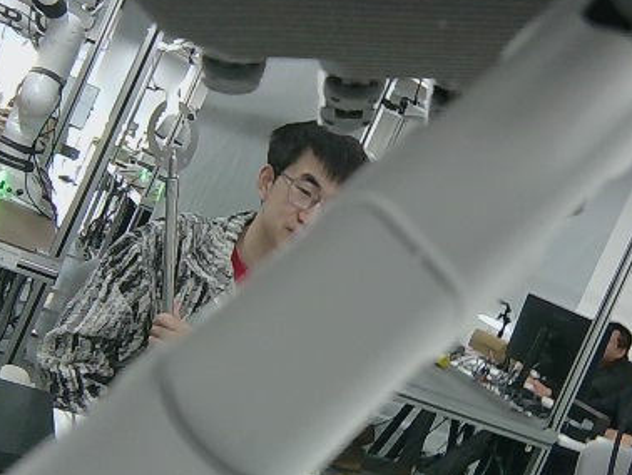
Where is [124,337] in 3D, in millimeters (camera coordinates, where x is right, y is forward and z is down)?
(-305, 1264, 160)

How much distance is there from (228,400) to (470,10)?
0.175 feet

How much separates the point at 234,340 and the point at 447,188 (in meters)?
0.022

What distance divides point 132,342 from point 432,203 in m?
1.250

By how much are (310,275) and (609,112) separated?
0.031 metres

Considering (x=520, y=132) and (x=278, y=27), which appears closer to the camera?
(x=520, y=132)

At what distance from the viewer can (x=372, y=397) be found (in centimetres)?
6.6

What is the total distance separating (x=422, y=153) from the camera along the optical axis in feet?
0.228

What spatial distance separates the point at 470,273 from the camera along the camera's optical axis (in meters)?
0.066

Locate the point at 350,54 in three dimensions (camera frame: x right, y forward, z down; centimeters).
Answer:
(0.4, 9.9, -2.3)

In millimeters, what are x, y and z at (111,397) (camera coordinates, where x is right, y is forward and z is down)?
(-18, 69, 14)

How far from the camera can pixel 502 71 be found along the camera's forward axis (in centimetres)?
7.3

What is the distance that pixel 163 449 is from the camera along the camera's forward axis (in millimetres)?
64

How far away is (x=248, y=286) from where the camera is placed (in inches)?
2.73

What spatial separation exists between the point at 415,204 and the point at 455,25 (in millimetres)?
34

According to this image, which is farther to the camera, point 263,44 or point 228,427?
point 263,44

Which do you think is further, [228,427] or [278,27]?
[278,27]

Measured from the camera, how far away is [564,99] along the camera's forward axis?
0.069m

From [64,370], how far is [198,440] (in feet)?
4.096

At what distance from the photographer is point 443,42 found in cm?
9.5

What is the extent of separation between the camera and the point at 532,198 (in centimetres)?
6.8
